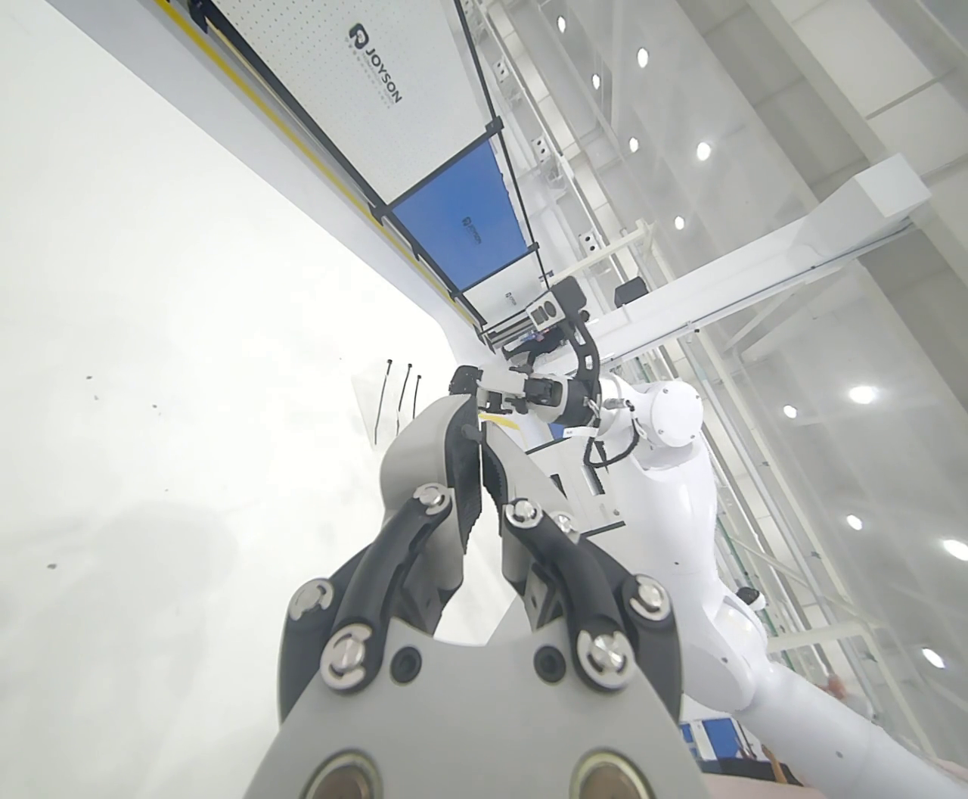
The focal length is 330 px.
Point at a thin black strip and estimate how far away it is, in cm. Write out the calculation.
Pixel: (495, 123)
Edge pixels: (394, 208), (501, 120)
Span in the image = √((501 − 394)² + (208 − 120)²) = 139 px
True span ≈ 80.3 cm
Distance from the camera = focal length × true span ÷ span in the image = 330 × 80.3 ÷ 139 = 190.6 cm
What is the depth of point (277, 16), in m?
1.360
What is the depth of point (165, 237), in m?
0.237
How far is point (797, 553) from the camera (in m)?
3.643
